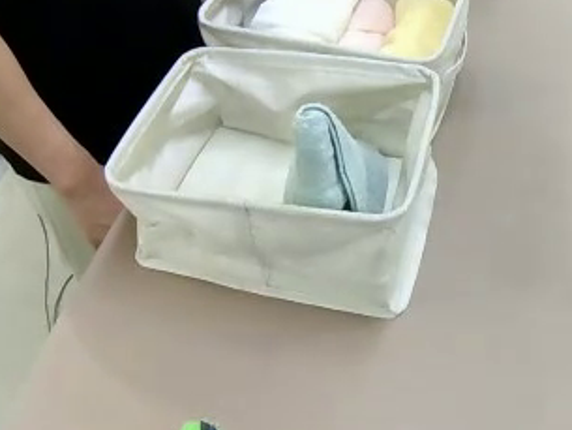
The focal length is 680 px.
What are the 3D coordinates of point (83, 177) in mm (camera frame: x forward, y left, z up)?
(791, 244, 46)

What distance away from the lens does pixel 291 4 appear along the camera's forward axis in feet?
2.46

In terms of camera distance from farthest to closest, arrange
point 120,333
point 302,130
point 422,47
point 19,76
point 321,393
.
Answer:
point 422,47 → point 19,76 → point 120,333 → point 321,393 → point 302,130

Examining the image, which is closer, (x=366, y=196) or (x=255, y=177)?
(x=366, y=196)

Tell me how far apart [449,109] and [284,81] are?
0.23 m

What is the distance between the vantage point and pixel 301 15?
0.74m

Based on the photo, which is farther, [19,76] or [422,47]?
[422,47]

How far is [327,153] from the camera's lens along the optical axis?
525 millimetres

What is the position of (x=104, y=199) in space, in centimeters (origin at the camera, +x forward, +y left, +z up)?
(82.3, 22.6, 2.0)

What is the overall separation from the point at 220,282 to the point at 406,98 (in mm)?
264

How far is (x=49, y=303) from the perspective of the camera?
1.75 m

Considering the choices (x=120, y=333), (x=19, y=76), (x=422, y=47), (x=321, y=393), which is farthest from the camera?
(x=422, y=47)

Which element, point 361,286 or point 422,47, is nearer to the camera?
point 361,286

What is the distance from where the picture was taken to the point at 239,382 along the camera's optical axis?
0.59 metres

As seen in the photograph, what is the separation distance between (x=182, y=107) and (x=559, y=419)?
1.641ft

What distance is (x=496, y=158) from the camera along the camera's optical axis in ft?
2.47

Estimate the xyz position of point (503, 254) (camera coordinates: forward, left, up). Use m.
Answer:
(0.665, -0.221, -0.039)

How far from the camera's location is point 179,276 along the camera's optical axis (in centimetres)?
67.5

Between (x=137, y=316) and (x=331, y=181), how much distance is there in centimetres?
24.2

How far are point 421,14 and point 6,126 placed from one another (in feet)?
1.64

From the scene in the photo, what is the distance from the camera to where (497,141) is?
77.1cm

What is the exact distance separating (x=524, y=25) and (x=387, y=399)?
0.63 meters

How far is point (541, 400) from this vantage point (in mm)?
557
